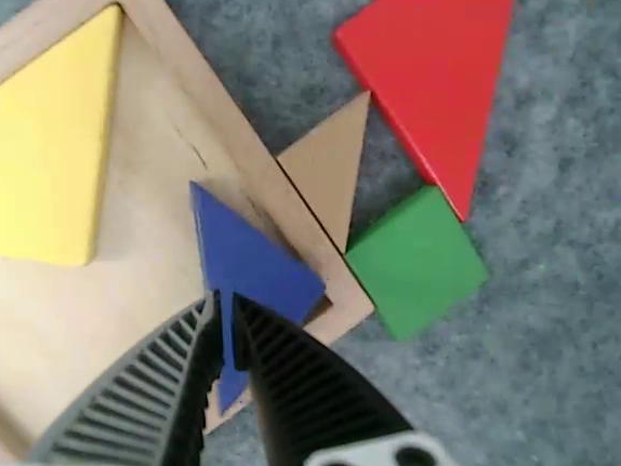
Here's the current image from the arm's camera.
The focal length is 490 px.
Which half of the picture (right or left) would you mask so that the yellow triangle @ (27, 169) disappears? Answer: left
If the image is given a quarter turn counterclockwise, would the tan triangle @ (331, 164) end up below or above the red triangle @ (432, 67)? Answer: below
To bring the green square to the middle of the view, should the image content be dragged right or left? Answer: left
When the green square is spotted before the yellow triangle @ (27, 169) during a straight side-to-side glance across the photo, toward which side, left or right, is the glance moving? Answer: left
